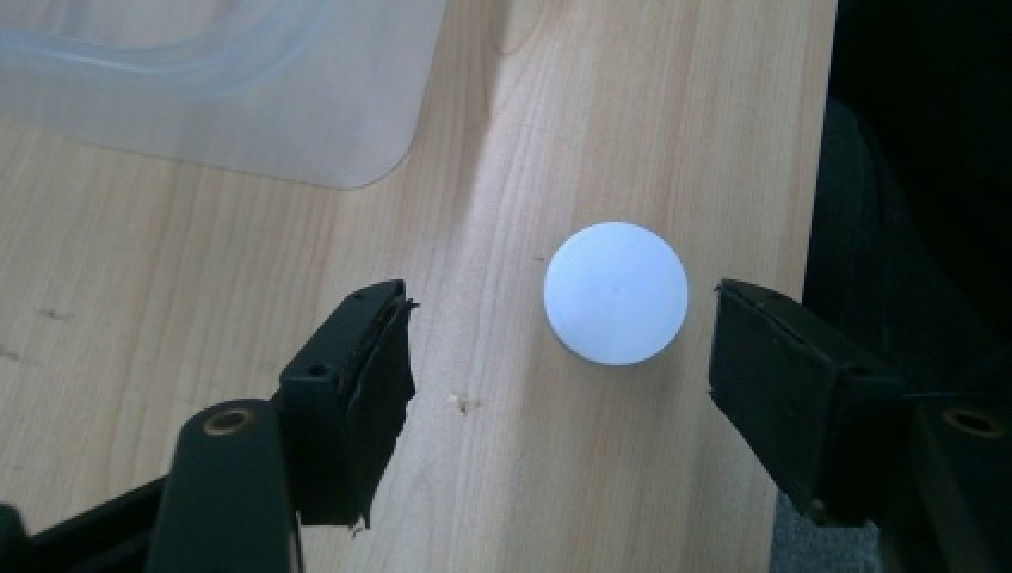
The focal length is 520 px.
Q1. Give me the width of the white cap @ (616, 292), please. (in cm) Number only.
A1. 4.0

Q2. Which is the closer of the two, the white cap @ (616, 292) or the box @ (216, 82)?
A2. box

